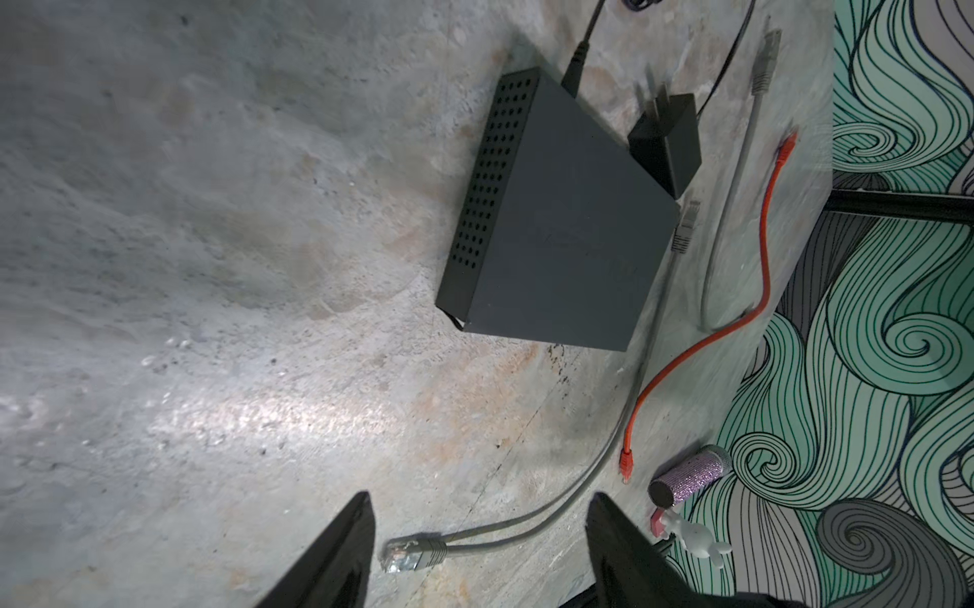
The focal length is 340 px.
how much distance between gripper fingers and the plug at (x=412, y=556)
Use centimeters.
15.2

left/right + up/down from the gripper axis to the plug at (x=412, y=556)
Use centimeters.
4.0 to the left / 13.2 down

